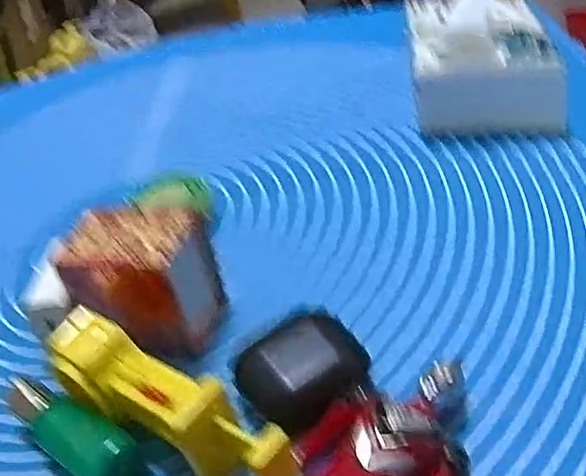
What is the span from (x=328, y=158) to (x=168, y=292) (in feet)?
0.56

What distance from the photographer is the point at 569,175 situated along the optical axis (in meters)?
0.34

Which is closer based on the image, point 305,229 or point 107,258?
point 107,258

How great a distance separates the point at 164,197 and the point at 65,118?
0.809 ft

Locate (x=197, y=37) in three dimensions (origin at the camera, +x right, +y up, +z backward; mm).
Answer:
(-98, 208, -635)

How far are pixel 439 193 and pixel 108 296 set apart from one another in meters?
0.18

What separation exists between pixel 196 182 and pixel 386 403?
19.3 cm

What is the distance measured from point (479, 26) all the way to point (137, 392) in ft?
0.91

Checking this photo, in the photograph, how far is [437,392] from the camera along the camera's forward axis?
0.21 metres

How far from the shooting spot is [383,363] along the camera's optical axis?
0.840ft

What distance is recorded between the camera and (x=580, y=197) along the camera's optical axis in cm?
32.6

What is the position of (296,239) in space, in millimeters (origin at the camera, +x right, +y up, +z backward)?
(1, -1, -332)

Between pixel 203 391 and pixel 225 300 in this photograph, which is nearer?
pixel 203 391

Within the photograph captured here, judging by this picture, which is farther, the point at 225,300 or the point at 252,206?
the point at 252,206

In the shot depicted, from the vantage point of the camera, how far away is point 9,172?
0.48 meters

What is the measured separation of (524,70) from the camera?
36.0cm

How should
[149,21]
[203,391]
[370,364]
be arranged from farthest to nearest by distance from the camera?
[149,21]
[370,364]
[203,391]

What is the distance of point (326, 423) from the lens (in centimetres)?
22.0

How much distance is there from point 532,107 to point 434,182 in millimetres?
85

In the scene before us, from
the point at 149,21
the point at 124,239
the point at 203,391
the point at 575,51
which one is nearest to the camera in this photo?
the point at 203,391

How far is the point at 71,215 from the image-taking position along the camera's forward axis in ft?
1.31

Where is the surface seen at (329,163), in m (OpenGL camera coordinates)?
(0.021, 0.045, -0.386)

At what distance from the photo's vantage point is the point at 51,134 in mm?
519
